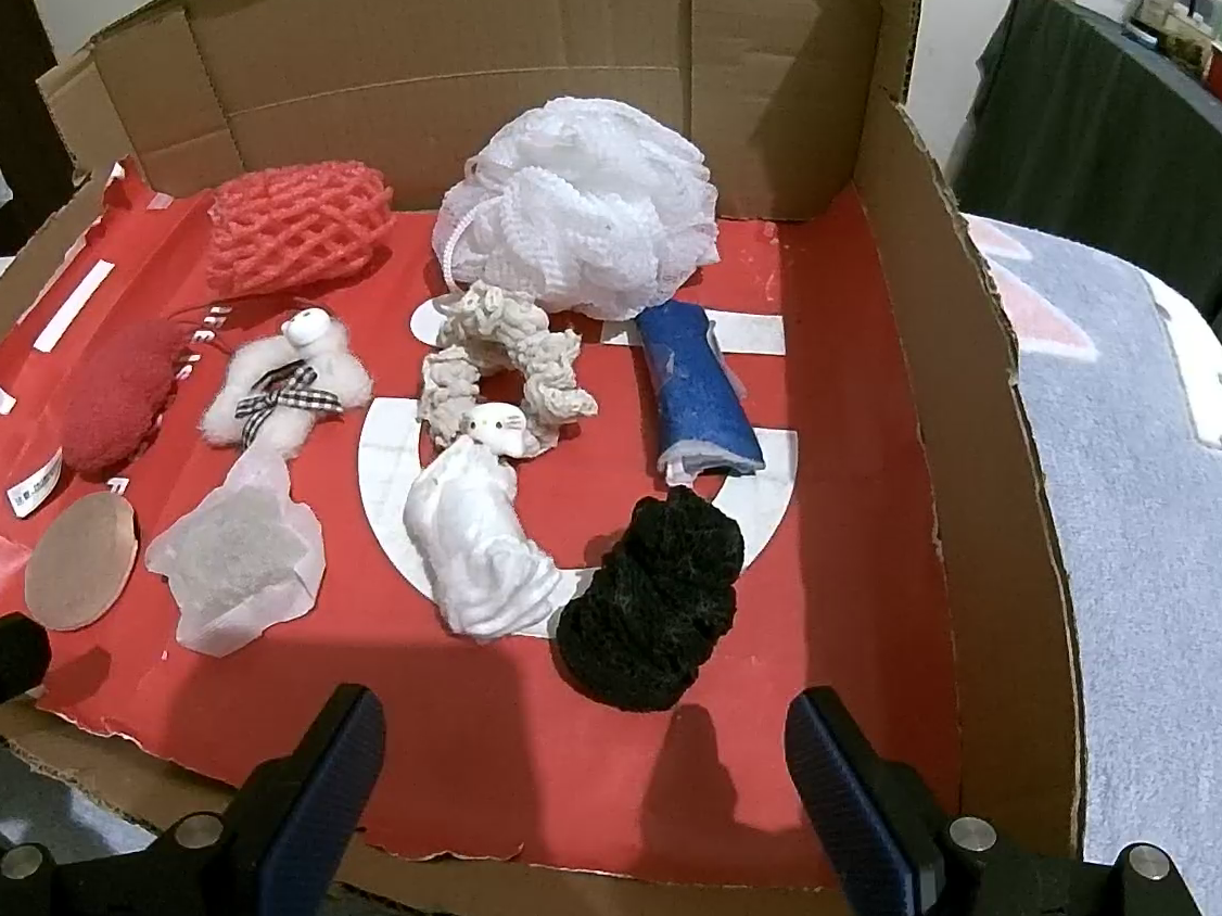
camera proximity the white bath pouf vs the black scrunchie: black scrunchie
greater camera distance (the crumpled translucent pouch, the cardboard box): crumpled translucent pouch
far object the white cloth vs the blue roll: blue roll
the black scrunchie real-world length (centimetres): 5.4
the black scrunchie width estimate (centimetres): 3.2
